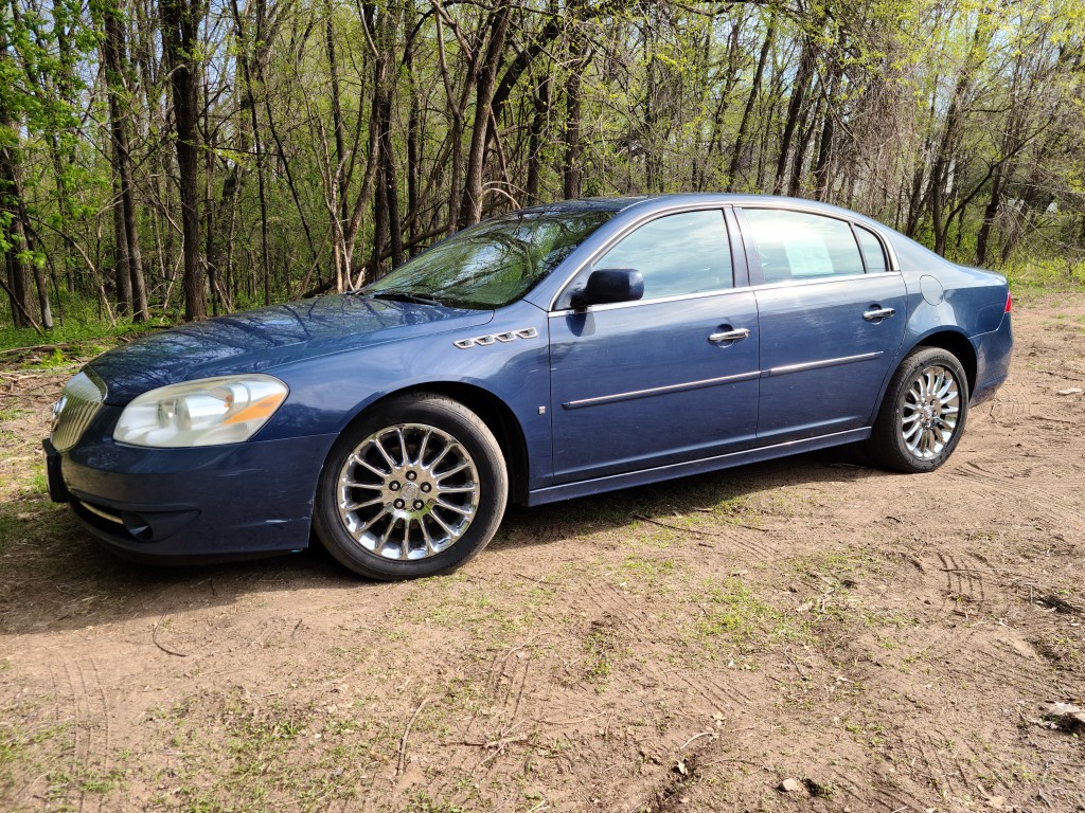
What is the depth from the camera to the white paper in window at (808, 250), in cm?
447.7
